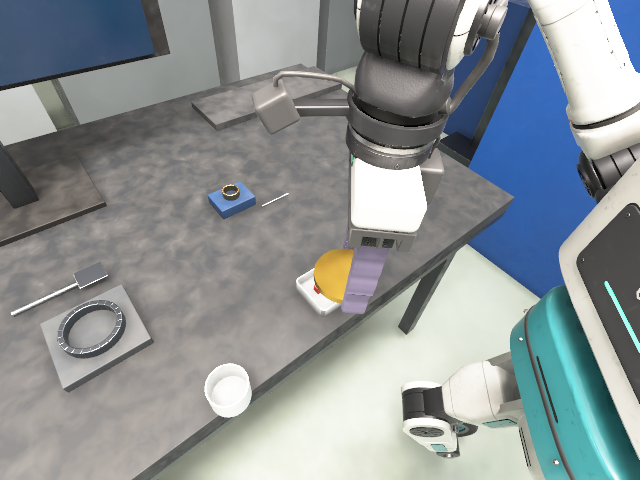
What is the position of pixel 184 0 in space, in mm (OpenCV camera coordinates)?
(-761, -1345, 2015)

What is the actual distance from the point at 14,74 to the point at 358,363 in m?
1.32

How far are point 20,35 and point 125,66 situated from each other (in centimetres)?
164.7

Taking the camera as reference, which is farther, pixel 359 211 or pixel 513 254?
pixel 513 254

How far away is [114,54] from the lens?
730 millimetres

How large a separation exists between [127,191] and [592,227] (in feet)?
3.01

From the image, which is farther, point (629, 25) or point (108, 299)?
point (629, 25)

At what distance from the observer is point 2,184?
2.469 feet

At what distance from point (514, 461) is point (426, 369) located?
0.40 meters

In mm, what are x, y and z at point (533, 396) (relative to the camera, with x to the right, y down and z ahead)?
(283, 208, 476)

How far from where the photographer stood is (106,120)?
1.07m

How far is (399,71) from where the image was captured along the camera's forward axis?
0.21 meters

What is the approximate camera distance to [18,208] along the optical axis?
800 mm

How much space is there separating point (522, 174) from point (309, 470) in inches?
54.82

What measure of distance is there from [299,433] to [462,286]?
39.09 inches

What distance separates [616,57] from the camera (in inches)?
15.38

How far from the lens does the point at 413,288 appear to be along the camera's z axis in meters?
1.69

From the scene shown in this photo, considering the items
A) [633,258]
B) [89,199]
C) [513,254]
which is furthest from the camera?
[513,254]

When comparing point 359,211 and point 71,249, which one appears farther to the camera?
point 71,249

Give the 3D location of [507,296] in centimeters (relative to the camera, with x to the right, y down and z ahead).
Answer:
(88.6, 26.7, 169.5)

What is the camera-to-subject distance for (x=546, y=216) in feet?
4.91

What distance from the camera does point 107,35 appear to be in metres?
0.70

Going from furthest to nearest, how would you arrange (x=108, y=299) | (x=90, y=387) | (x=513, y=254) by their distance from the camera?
(x=513, y=254) → (x=108, y=299) → (x=90, y=387)
